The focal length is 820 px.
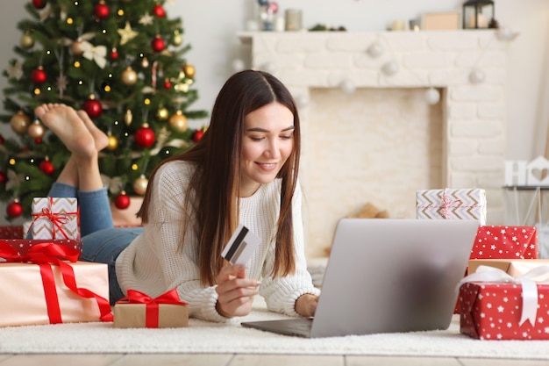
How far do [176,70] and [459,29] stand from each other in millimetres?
1778

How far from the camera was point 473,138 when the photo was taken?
16.2ft

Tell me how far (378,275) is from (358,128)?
143 inches

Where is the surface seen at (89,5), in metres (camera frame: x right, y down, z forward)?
(-0.96, -0.92, 4.24)

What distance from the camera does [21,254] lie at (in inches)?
85.0

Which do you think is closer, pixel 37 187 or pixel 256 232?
pixel 256 232

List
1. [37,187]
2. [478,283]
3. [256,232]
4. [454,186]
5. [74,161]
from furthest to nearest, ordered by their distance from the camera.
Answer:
[454,186]
[37,187]
[74,161]
[256,232]
[478,283]

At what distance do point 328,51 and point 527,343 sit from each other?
3518 mm

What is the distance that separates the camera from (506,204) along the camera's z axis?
490cm

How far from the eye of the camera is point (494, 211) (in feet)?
16.0

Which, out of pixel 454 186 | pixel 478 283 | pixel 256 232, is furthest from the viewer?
pixel 454 186

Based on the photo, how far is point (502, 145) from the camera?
4930 millimetres

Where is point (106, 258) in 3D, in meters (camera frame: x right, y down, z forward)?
(-0.51, 0.23, 2.49)

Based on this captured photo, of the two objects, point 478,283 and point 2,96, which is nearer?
point 478,283

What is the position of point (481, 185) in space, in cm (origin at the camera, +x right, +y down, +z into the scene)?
(124, 2, 491)

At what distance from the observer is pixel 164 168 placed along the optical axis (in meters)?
1.96

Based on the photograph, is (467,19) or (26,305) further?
(467,19)

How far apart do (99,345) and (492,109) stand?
12.6 feet

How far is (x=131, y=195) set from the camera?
14.0 feet

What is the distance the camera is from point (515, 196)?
4902mm

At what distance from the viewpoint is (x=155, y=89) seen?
14.3 ft

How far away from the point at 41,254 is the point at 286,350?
30.0 inches

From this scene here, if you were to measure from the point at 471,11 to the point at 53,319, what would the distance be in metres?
3.74
